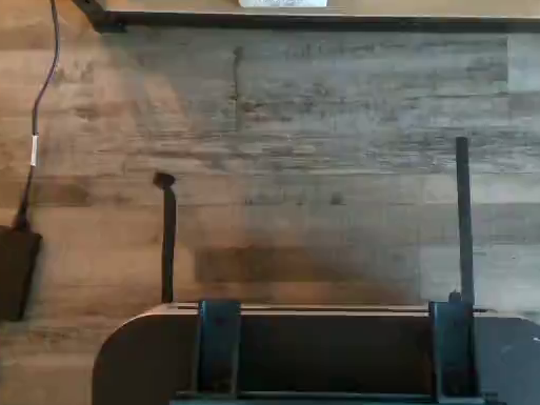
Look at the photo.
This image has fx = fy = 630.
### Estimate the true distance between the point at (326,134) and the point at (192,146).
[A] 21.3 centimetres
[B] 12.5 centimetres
[A] 21.3 centimetres

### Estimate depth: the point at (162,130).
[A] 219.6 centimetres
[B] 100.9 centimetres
[B] 100.9 centimetres

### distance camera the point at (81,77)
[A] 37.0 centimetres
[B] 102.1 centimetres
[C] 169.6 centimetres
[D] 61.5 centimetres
[B] 102.1 centimetres

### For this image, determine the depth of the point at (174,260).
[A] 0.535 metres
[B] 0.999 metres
[B] 0.999 metres

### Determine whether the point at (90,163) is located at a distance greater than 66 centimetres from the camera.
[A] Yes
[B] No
[A] Yes

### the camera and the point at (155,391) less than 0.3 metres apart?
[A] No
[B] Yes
[A] No

